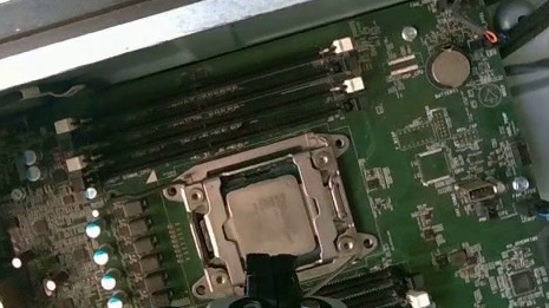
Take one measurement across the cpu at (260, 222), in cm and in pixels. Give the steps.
Physical size ≈ 4.3 cm
Opposite edges: (226, 232), (306, 210)
Apparent size = √((306 − 226)² + (232 − 210)²) = 83 px
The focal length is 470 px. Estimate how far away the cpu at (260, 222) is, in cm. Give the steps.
Distance = focal length × physical size / apparent size = 470 × 4.3 / 83 = 24.3 cm
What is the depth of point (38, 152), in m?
0.253
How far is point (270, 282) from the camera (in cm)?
13.1
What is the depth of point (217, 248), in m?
0.245
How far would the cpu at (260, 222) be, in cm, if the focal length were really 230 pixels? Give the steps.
Distance = focal length × physical size / apparent size = 230 × 4.3 / 83 = 11.9 cm
